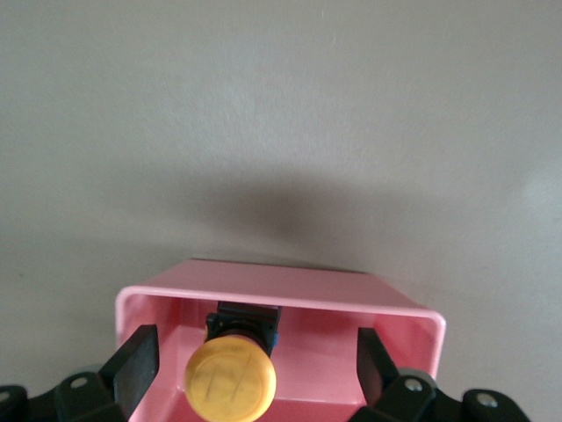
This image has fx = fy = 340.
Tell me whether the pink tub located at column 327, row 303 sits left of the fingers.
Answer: no
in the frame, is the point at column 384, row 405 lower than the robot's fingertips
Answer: yes
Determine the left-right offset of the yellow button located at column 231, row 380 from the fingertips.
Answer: 1.0 cm left
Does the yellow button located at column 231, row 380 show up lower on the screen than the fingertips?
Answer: yes
